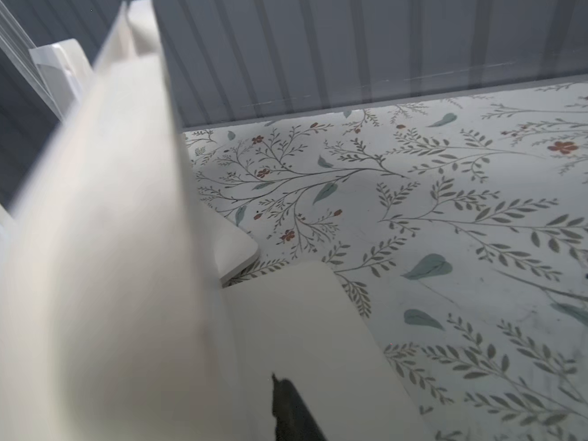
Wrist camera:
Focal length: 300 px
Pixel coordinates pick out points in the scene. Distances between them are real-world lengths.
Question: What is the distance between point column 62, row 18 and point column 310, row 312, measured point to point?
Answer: Roughly 63.9 cm

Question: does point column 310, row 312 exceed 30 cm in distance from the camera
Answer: No

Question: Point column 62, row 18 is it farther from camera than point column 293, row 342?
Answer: Yes

